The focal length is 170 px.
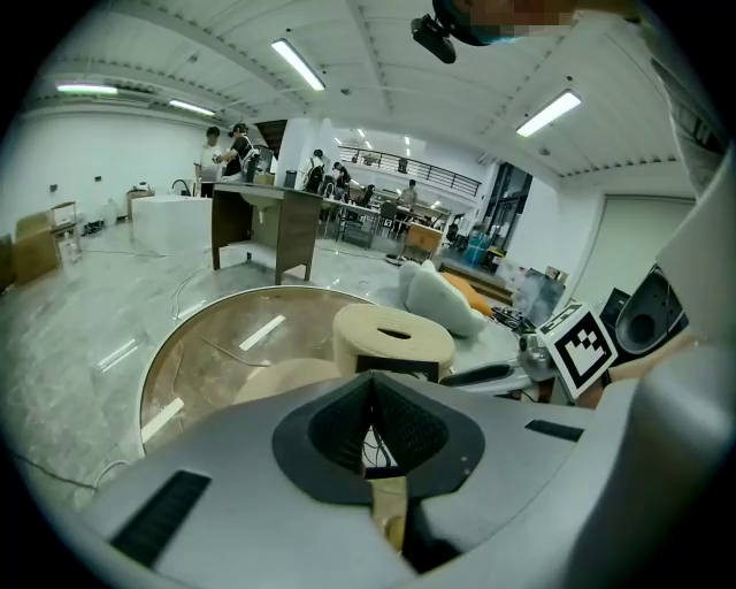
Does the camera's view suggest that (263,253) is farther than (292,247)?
Yes

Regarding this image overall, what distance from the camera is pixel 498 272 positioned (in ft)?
13.769

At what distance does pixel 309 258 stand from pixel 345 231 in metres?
2.491

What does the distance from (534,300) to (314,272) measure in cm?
352.6

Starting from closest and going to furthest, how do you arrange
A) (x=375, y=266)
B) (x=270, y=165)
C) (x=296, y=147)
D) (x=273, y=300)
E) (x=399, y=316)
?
(x=399, y=316) < (x=273, y=300) < (x=375, y=266) < (x=296, y=147) < (x=270, y=165)

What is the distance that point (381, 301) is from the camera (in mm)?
1663

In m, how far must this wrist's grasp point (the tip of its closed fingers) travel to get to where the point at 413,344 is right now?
0.188

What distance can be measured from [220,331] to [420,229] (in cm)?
340.3

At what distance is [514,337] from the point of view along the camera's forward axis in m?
1.673

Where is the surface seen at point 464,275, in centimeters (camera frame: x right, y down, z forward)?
(188.3, -32.2, 331.3)

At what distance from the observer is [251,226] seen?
59.47 inches

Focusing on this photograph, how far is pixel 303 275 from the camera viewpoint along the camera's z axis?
1.685 m

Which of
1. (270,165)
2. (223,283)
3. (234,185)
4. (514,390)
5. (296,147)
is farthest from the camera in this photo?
(270,165)

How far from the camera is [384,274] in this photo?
243.8 cm

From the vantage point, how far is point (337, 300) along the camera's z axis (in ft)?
1.784

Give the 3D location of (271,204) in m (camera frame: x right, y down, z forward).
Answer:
(-0.741, -0.647, 1.108)

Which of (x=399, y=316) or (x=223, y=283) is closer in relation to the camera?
(x=399, y=316)

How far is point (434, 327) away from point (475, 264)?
5533 millimetres

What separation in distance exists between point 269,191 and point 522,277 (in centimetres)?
426.3

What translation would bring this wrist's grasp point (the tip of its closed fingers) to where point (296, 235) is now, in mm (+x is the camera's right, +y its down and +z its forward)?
(-561, -462, 1067)

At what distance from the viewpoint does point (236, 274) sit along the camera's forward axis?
1.329 m

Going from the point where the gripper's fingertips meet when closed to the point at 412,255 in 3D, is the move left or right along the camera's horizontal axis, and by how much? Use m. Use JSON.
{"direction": "right", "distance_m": 0.823}

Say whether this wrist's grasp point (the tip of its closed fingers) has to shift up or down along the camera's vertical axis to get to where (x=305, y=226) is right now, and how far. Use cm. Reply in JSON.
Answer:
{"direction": "up", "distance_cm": 55.8}

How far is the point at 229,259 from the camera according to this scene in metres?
1.527

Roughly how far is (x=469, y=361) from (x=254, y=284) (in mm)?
1811

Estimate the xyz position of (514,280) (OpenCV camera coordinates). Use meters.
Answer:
(3.170, -0.247, 3.232)

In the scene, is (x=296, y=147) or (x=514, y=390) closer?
(x=514, y=390)
